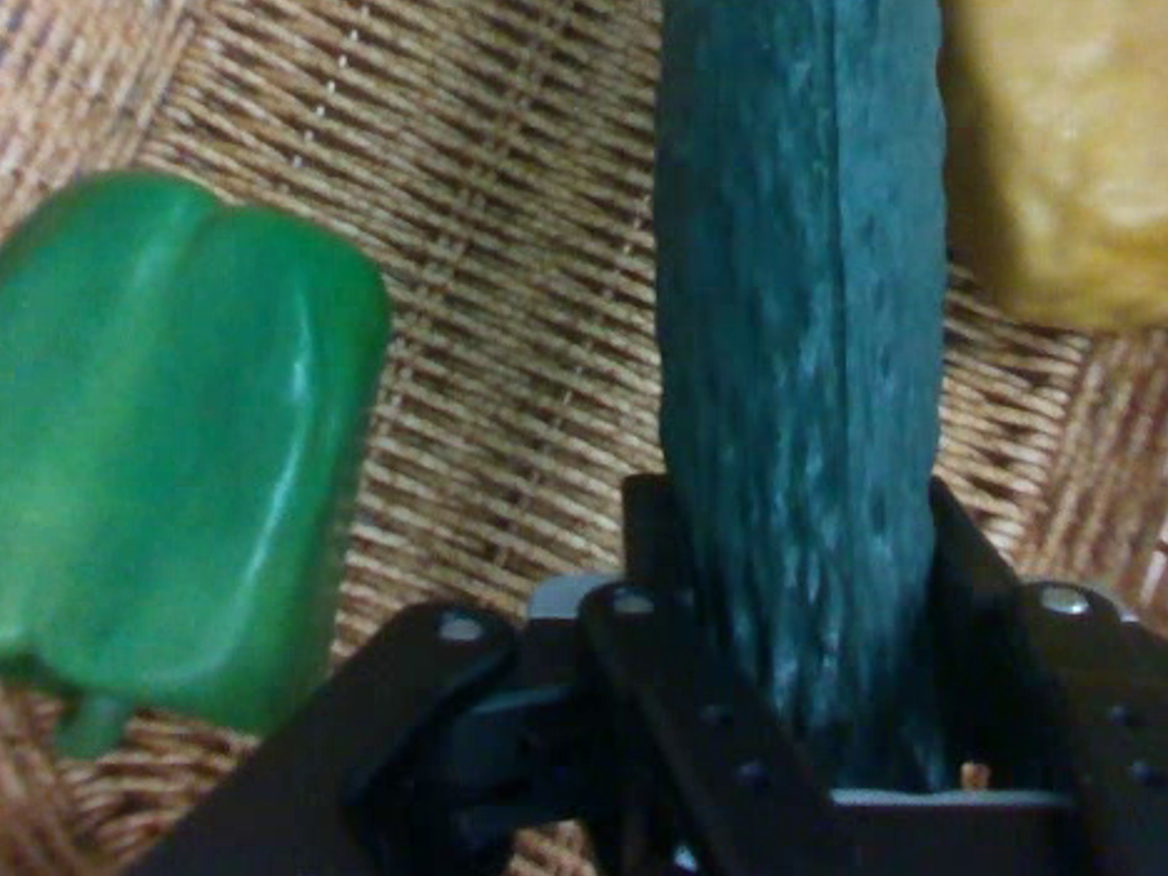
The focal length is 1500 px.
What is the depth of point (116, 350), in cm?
20.7
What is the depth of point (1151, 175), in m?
0.225
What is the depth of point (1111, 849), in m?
0.094
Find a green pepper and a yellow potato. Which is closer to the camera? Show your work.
Green pepper: pixel (136, 450), depth ~ 20.4 cm
Yellow potato: pixel (1121, 53), depth ~ 22.7 cm
Compare the depths: 20.4 < 22.7
Closer: green pepper
